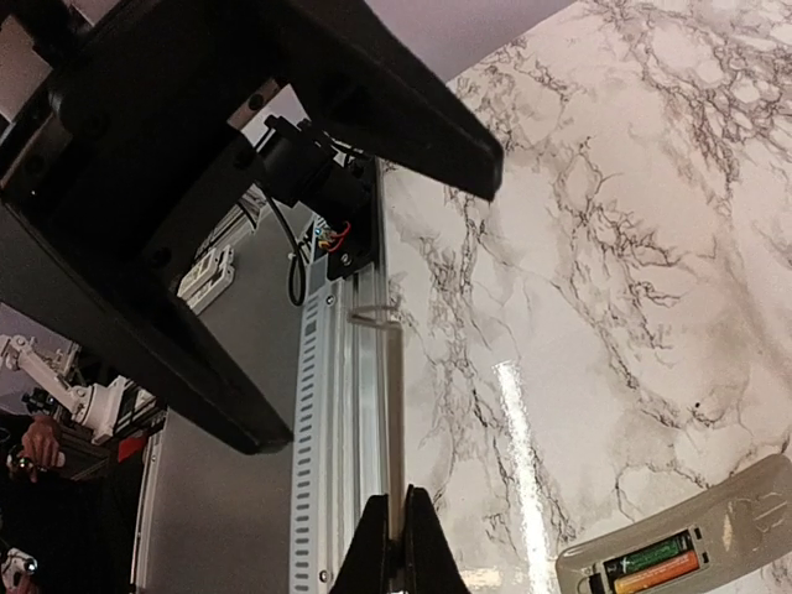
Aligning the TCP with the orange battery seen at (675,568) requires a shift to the right.
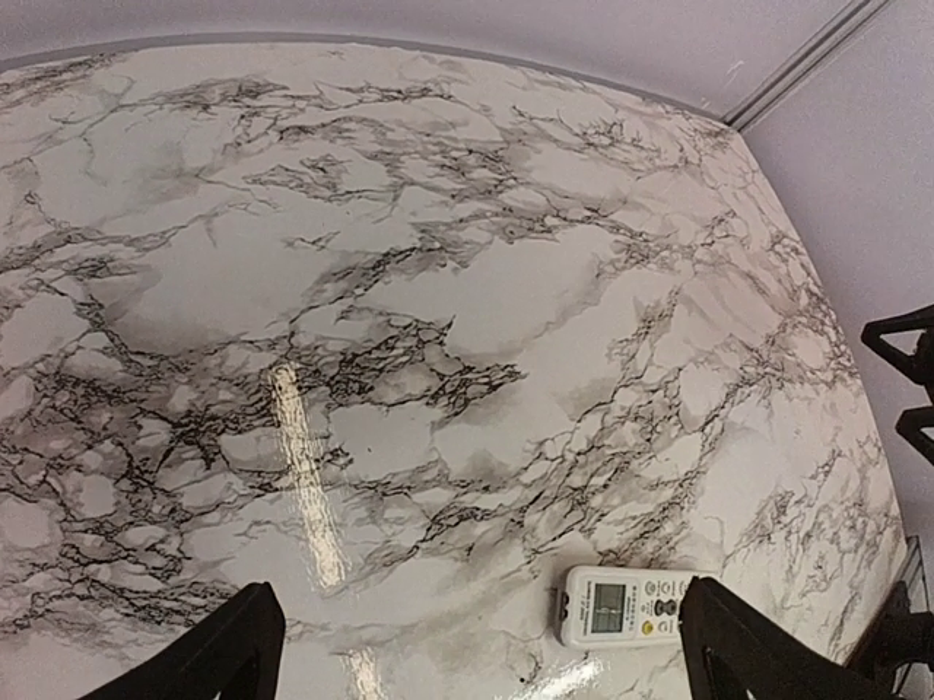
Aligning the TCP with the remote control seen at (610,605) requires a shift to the right.
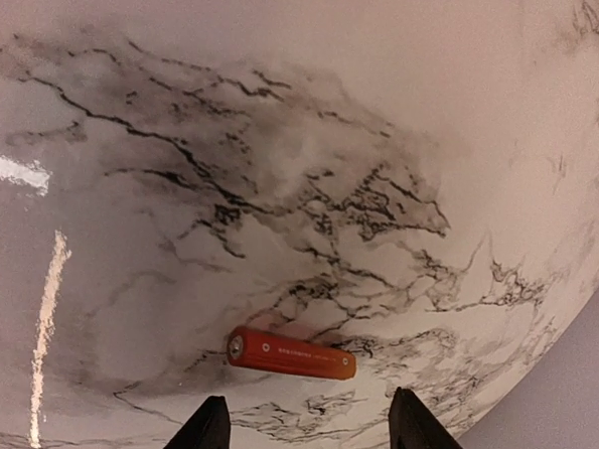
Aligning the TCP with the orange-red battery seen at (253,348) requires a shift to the left.
